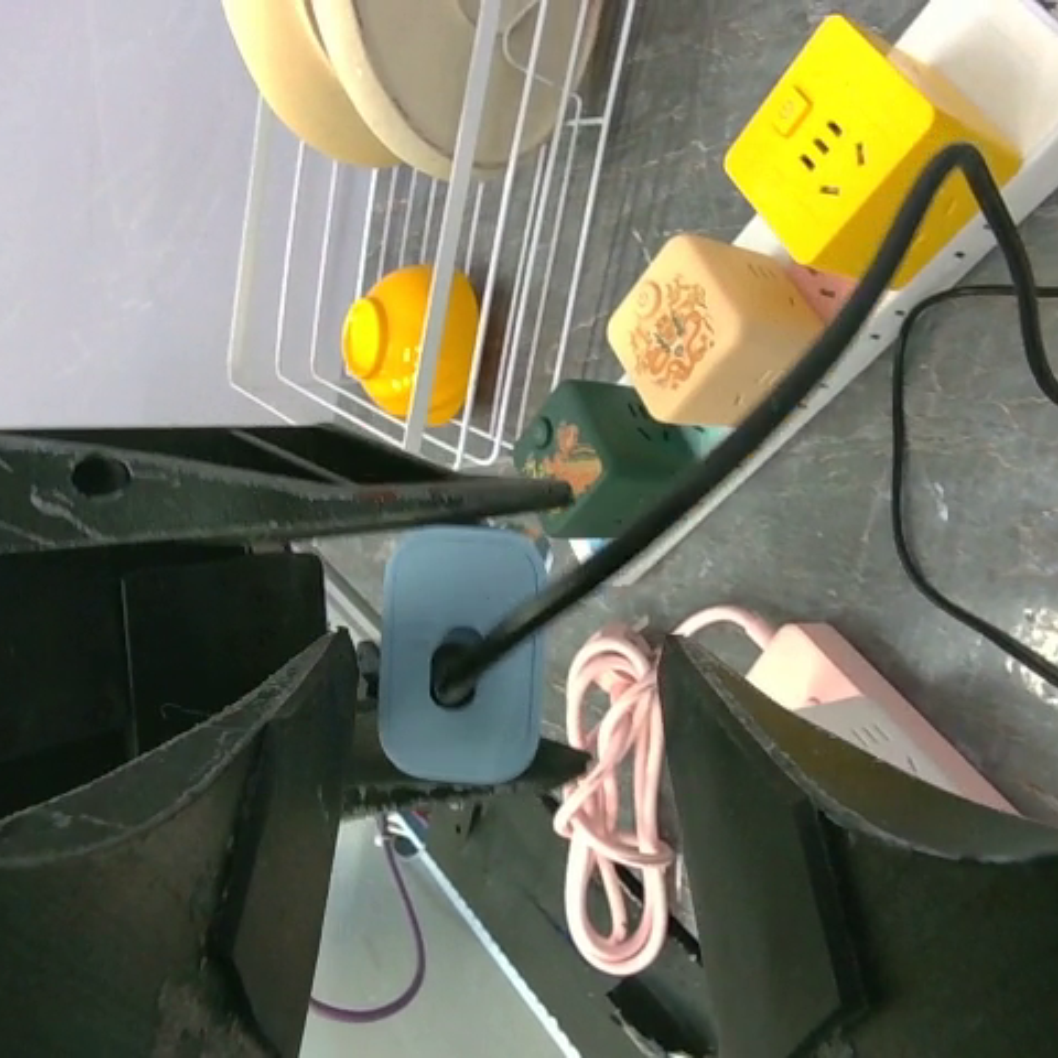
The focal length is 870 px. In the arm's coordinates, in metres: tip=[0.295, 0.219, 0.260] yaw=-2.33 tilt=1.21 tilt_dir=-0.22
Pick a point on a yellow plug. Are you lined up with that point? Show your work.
Yellow plug: at (856, 120)
Where the gripper would land, going straight down: (509, 651)
Offset right in the picture ~ -0.023 m, after correcting for the viewing angle (in raw pixels, the point is right of the landing spot)
Offset up in the picture ~ 0.157 m
Picture right, in the arm's axes = (cos(yaw), sin(yaw)) = (cos(-2.33), sin(-2.33)) = (-0.688, -0.725)
Picture up, in the arm's axes = (-sin(yaw), cos(yaw)) = (0.725, -0.688)
Move = offset right * picture right + offset up * picture up = -0.023 * (-0.688, -0.725) + 0.157 * (0.725, -0.688) = (0.130, -0.091) m
Goal = tip + move = (0.295, 0.219) + (0.130, -0.091) = (0.425, 0.128) m
Distance to move = sqrt(0.130**2 + (-0.091)**2) = 0.159 m
Lined up (within 0.02 m)? 0.159 >= 0.02, so no
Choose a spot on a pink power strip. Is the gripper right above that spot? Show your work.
Pink power strip: at (812, 671)
Where the gripper would land, going straight down: (509, 651)
Offset right in the picture ~ -0.093 m, after correcting for the viewing angle (in raw pixels, the point is right of the landing spot)
Offset up in the picture ~ -0.022 m
Picture right, in the arm's axes = (cos(yaw), sin(yaw)) = (cos(-2.33), sin(-2.33)) = (-0.688, -0.725)
Picture up, in the arm's axes = (-sin(yaw), cos(yaw)) = (0.725, -0.688)
Move = offset right * picture right + offset up * picture up = -0.093 * (-0.688, -0.725) + (-0.022) * (0.725, -0.688) = (0.048, 0.083) m
Goal = tip + move = (0.295, 0.219) + (0.048, 0.083) = (0.343, 0.302) m
Distance to move = sqrt(0.048**2 + 0.083**2) = 0.096 m
Lined up (within 0.02 m)? 0.096 >= 0.02, so no
